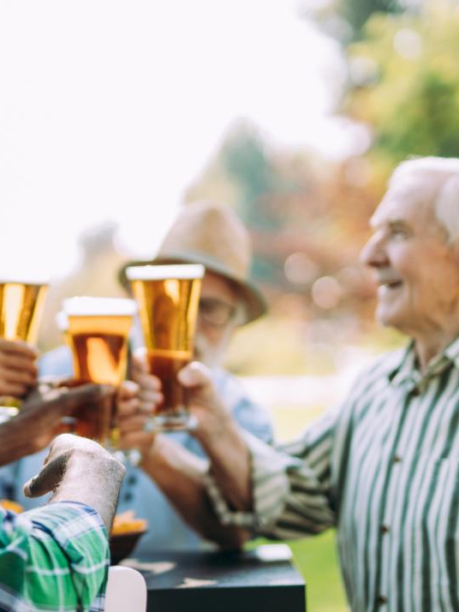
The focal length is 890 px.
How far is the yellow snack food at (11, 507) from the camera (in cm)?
232.8
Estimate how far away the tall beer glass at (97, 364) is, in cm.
224.2
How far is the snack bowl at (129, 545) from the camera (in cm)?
221.3
